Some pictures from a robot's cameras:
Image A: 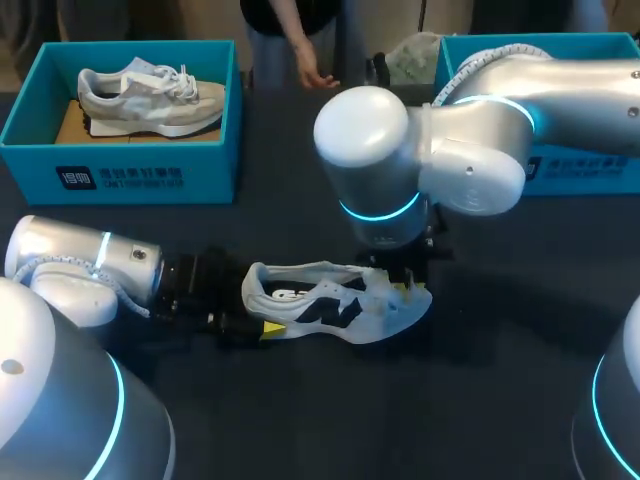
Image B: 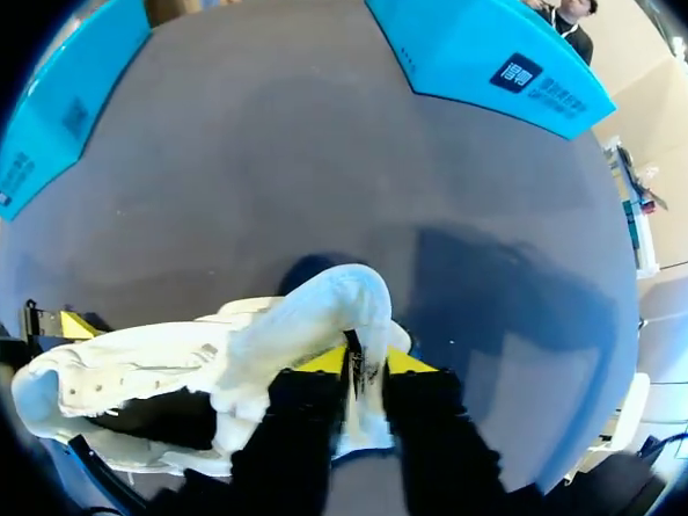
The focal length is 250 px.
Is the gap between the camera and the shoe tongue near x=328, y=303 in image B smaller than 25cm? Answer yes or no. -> yes
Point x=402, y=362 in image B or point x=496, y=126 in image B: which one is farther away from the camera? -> point x=496, y=126 in image B
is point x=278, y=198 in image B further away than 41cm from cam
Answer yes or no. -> no
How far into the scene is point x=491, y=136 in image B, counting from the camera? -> approx. 21.7cm
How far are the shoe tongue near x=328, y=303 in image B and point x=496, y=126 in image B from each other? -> approx. 28.4cm
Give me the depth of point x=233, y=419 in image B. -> approx. 12.1cm
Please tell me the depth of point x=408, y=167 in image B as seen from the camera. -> approx. 18.8cm
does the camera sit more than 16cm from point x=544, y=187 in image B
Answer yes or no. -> yes
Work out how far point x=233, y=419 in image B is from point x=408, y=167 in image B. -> approx. 22.9cm
